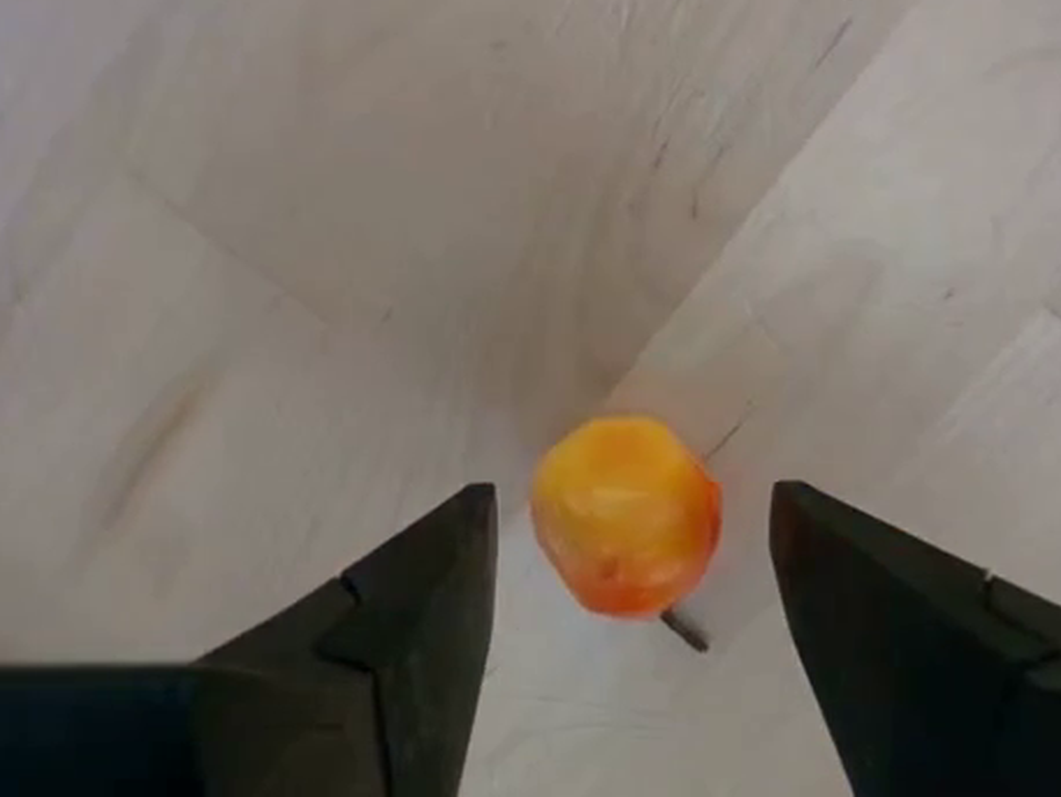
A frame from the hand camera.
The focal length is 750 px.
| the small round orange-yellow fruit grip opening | 2.8 cm |
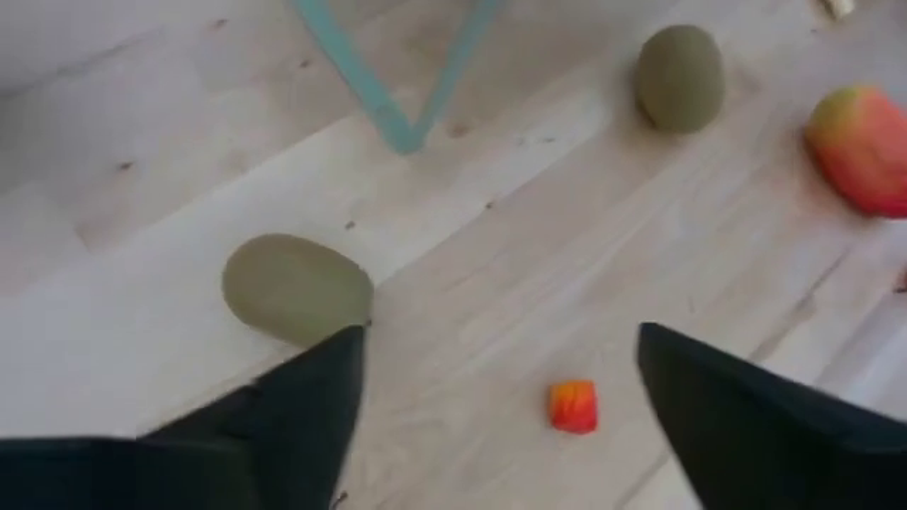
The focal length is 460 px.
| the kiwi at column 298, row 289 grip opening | 4.5 cm |
